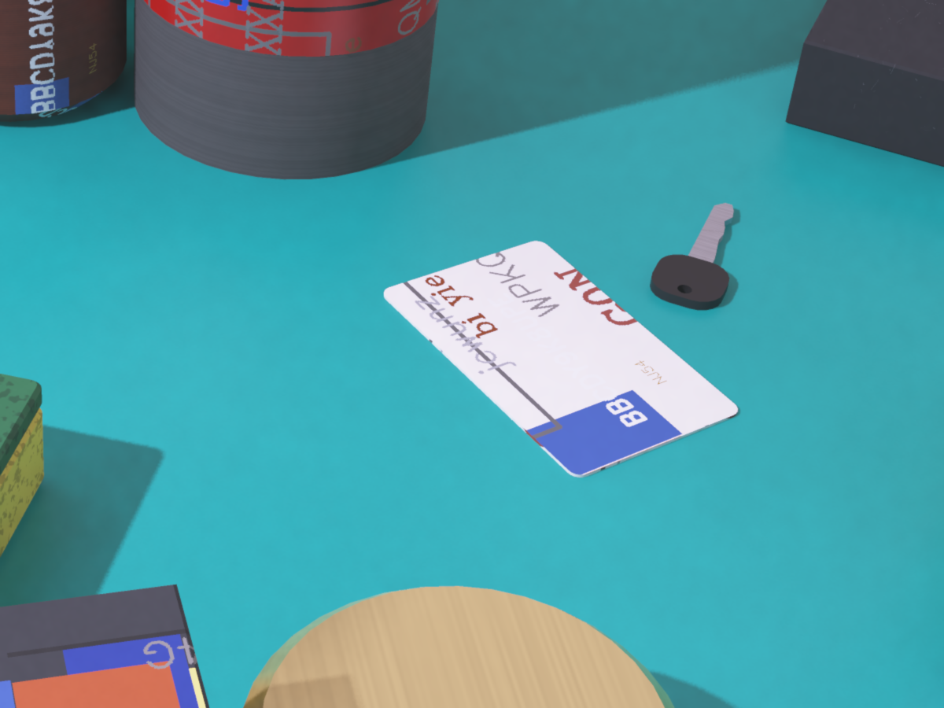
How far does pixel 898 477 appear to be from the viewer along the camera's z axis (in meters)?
0.506

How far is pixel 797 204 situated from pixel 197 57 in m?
0.179

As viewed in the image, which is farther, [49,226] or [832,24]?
[832,24]

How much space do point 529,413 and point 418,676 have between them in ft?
0.435

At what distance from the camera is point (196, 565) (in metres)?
0.454

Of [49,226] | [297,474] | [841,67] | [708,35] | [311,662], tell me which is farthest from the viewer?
[708,35]

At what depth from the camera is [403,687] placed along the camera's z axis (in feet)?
1.261

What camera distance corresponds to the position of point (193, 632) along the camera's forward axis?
43.8 centimetres

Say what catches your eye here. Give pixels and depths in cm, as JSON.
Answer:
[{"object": "card", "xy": [560, 357], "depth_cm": 52.8}]

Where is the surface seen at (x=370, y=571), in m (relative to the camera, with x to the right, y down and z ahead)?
(-0.023, 0.049, 0.459)

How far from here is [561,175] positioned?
0.600 m

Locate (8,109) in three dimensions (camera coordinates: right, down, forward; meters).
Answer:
(-0.132, -0.070, 0.582)

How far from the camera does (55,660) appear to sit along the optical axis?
1.108 ft

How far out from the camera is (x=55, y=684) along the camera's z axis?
13.13 inches

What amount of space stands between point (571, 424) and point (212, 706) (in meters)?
0.128

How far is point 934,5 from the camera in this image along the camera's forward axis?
25.59 inches

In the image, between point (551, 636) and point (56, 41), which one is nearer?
point (551, 636)
